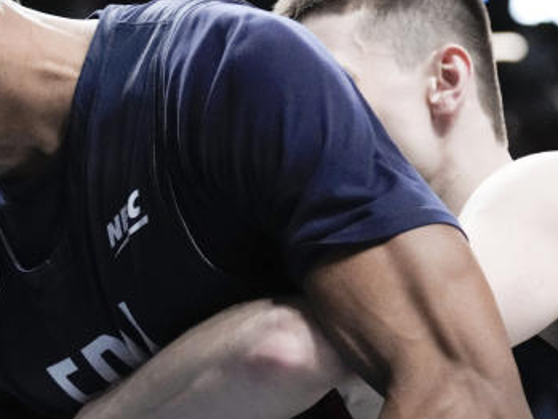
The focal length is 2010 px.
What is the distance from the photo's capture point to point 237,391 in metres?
2.48

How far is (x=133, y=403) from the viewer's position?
103 inches

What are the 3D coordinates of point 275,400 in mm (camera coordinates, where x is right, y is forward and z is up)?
(-4, 2471, -234)

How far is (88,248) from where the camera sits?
2.65 meters

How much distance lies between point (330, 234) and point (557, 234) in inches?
20.6

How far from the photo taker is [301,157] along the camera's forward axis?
7.82 ft

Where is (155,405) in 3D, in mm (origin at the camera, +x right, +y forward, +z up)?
(-158, 2573, -251)

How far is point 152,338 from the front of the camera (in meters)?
2.66

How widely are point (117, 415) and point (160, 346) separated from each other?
11cm

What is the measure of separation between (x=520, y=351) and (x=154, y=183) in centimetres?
71

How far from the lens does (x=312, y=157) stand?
2381 millimetres

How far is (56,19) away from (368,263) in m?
0.66

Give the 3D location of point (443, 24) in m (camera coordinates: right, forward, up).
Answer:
(0.25, 3.10, 0.28)

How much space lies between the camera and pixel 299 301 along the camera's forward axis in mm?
2483

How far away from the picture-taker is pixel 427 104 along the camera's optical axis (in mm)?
3069

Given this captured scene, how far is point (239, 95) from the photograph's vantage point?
244cm

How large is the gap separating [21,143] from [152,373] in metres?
0.37

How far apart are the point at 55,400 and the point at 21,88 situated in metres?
0.47
